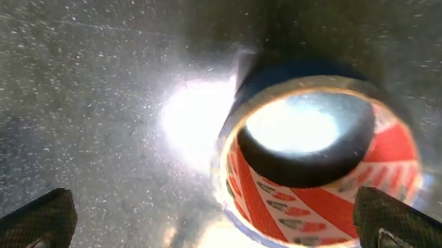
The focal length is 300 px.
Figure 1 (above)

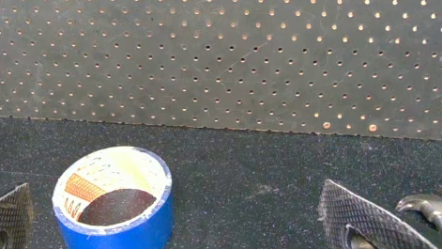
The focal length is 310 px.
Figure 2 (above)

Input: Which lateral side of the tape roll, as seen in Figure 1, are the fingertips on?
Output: left
